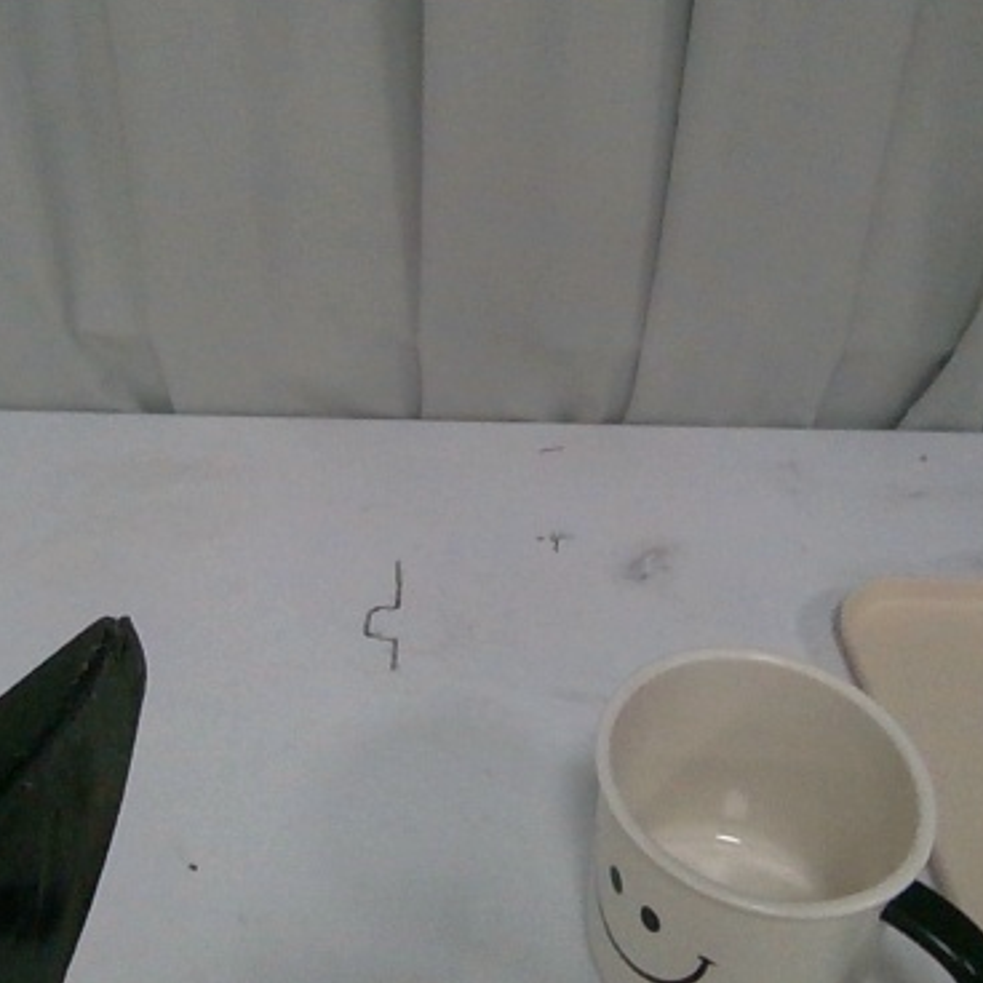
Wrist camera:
In tool terms, how much left/right and up/down until the tool tip points at the mug at (765,802), in cm? Leave out the unit. Use signs: + is left and down. Answer: -9.9, 23.8
Forward distance along the approach axis, fingertips to the mug at (765,802), in cm? Leave out the unit. Answer: 17.4
gripper has to go right for the handle at (920,914)? Write 1 for yes and 0 for no. Answer: 1
